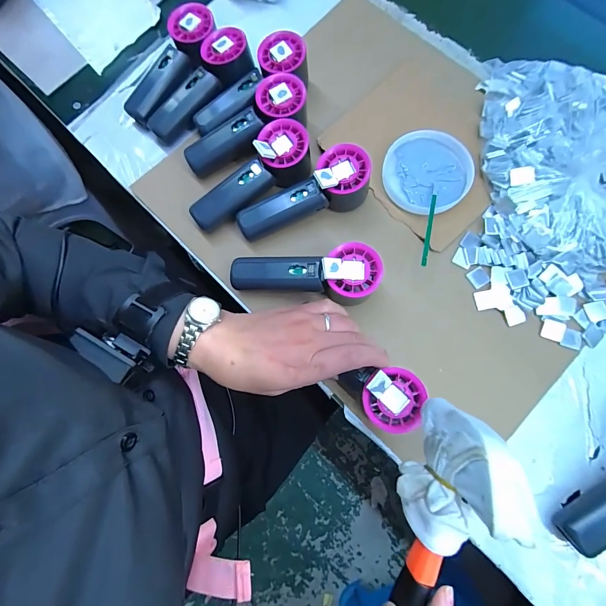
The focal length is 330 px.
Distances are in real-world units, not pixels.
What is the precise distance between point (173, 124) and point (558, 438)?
1.859 feet

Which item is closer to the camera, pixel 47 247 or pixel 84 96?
pixel 47 247

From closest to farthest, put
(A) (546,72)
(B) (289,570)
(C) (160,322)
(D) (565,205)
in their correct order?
1. (C) (160,322)
2. (D) (565,205)
3. (A) (546,72)
4. (B) (289,570)

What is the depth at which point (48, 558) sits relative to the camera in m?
0.152

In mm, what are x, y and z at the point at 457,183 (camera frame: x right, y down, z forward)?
(183, -142, 390)

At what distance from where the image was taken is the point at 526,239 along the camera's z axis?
1.173 ft

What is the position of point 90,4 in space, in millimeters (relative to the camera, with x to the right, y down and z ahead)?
(-327, -460, 507)

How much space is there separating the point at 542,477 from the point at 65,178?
967mm

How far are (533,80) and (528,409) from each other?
38.6 centimetres

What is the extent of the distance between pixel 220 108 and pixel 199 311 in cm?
26.7

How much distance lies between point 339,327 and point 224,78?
0.336m

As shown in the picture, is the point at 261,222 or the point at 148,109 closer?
the point at 261,222

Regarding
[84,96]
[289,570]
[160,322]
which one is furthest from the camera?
[289,570]

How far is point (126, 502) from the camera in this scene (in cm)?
18.9

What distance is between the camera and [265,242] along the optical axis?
39.4 cm

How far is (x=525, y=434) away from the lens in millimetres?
335

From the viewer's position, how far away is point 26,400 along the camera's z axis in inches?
6.75

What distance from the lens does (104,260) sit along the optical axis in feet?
0.962

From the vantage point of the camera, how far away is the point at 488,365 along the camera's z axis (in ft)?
1.168

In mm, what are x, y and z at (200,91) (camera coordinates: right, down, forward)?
(-127, -262, 408)

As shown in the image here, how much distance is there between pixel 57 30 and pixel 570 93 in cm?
69.8

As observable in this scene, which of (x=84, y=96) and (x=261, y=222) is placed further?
(x=84, y=96)

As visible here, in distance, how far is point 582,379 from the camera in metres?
0.345
